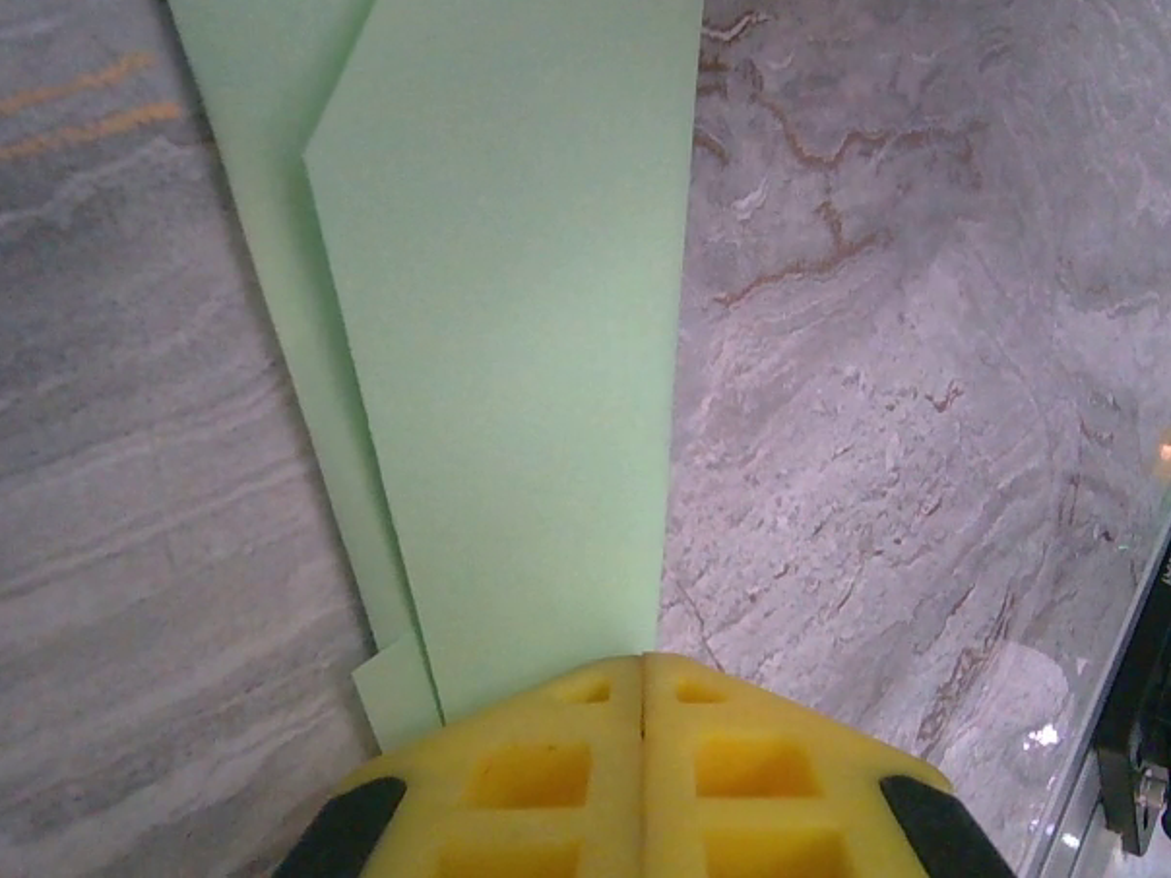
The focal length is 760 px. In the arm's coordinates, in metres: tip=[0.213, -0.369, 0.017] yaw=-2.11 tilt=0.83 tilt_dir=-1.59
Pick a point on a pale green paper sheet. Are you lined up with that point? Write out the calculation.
Pale green paper sheet: pixel (270, 16)
Where the gripper would land if lowered straight down: (614, 689)
Gap right in the image: about -0.040 m
Gap up in the image: about 0.069 m
Image right, in the arm's axes = (cos(yaw), sin(yaw)) = (cos(-2.11), sin(-2.11)) = (-0.513, -0.858)
Image up, in the arm's axes = (-sin(yaw), cos(yaw)) = (0.858, -0.513)
Move = gap right * image right + gap up * image up = -0.040 * (-0.513, -0.858) + 0.069 * (0.858, -0.513) = (0.080, -0.001) m
Target = tip + move = (0.213, -0.369) + (0.080, -0.001) = (0.293, -0.370) m
Length of the move = sqrt(0.080^2 + (-0.001)^2) = 0.080 m
Lined up (within 0.02 m)? 0.080 >= 0.02, so no
